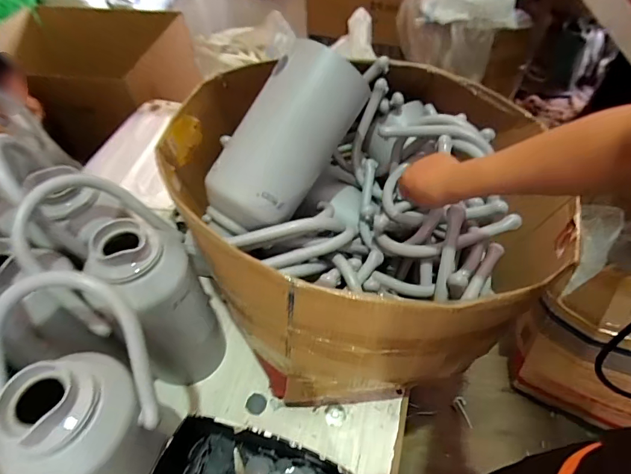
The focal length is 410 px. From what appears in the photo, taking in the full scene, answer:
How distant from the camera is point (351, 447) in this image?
0.732 metres

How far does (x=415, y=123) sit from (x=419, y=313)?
1.311ft

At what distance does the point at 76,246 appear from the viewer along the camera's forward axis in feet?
2.119

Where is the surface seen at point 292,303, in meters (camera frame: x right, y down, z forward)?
(-0.032, 0.091, 0.564)

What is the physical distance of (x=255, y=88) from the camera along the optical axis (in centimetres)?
84.7

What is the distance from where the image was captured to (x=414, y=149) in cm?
83.5

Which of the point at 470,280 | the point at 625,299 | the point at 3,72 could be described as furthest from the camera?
the point at 3,72

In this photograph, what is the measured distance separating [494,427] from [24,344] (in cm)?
132.4

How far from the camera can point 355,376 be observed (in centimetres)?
65.8

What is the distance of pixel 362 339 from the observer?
58.0 centimetres

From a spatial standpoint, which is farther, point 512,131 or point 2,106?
point 2,106

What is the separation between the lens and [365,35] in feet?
5.311

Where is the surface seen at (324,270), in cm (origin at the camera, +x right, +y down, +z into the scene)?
(1.5, 5.6, 69.2)

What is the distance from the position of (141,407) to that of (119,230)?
0.813ft

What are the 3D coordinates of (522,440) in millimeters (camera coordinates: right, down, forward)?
(662, 649, 1309)

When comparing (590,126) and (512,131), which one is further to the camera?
(512,131)

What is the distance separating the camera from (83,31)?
1784 mm

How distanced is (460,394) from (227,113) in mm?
1139

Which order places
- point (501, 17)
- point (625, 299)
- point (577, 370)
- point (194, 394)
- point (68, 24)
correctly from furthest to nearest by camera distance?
1. point (501, 17)
2. point (68, 24)
3. point (577, 370)
4. point (625, 299)
5. point (194, 394)

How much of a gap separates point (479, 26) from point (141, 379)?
229.8 centimetres

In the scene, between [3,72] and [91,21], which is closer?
[3,72]

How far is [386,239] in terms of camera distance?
2.321 feet

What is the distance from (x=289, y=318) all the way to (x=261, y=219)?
176 millimetres
